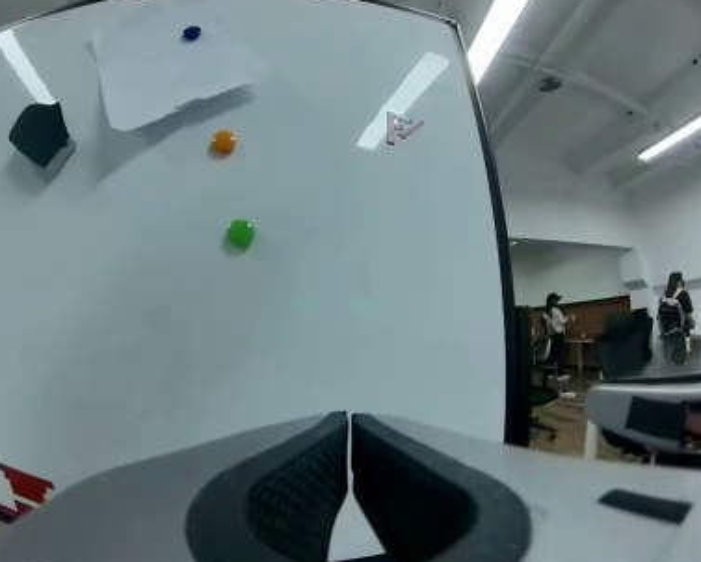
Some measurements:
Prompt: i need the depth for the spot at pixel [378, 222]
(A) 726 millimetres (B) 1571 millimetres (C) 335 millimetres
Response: (C) 335 millimetres

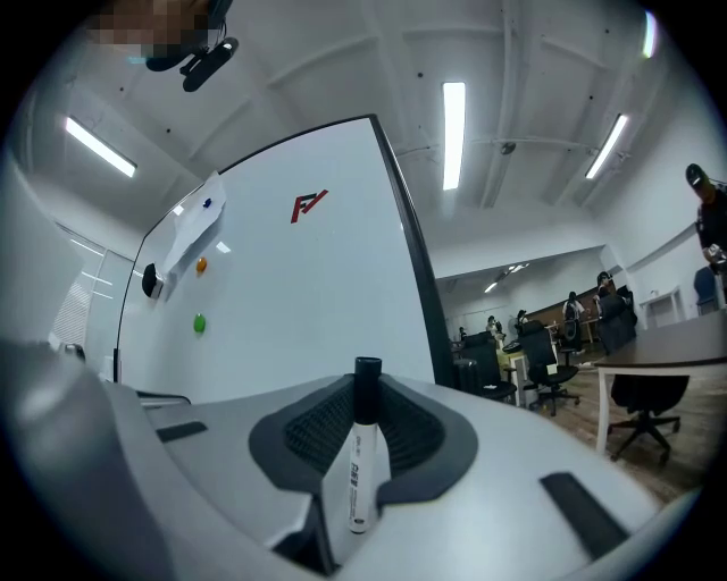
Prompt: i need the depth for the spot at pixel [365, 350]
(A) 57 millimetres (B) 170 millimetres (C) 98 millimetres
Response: (B) 170 millimetres

